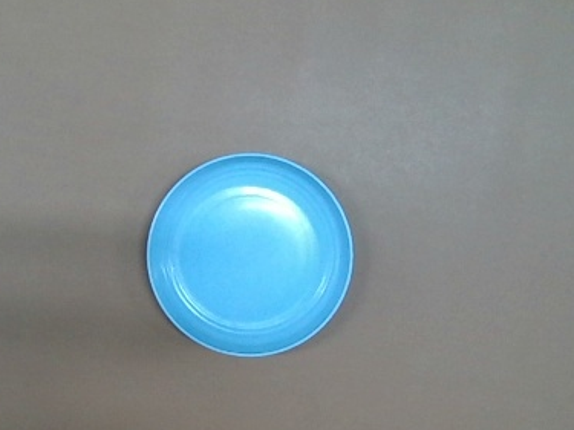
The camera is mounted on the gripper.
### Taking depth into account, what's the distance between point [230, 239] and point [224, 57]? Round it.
7 inches

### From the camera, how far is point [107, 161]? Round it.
23 inches

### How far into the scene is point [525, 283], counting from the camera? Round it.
24 inches

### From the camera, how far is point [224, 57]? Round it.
23 inches

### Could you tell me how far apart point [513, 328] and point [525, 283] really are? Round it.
2 inches

